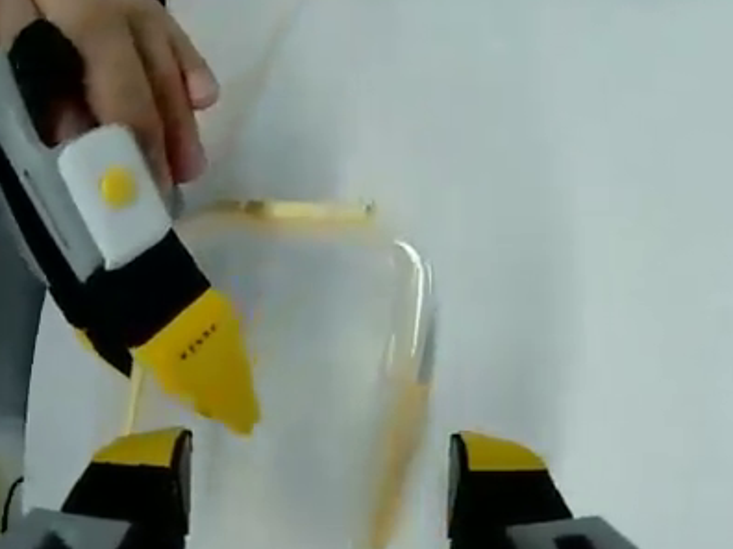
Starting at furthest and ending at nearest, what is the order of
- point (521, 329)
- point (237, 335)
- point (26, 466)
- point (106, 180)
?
point (26, 466)
point (521, 329)
point (237, 335)
point (106, 180)

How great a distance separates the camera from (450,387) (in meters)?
0.19

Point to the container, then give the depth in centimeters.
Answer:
[313,383], 20.3 centimeters

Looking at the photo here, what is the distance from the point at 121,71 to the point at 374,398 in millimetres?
180

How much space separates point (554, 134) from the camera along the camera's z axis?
21.7 centimetres

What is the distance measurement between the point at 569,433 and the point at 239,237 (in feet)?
0.73

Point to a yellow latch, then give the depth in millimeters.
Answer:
[276,211], 234 millimeters

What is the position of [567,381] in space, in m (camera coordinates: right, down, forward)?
(0.106, 0.057, 0.180)

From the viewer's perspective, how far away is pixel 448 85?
239 mm

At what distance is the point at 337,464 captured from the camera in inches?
7.44

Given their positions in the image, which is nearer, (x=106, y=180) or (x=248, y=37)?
(x=106, y=180)

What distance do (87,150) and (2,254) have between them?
0.31 metres

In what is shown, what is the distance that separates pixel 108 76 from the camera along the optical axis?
0.237 feet

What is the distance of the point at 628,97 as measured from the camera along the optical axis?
213mm

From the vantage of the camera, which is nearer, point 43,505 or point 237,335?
point 237,335

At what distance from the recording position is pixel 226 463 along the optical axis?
0.20 metres

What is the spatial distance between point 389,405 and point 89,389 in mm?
215

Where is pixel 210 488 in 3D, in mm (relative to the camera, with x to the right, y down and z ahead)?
(-88, 131, 194)

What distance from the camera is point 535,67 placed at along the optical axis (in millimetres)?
232
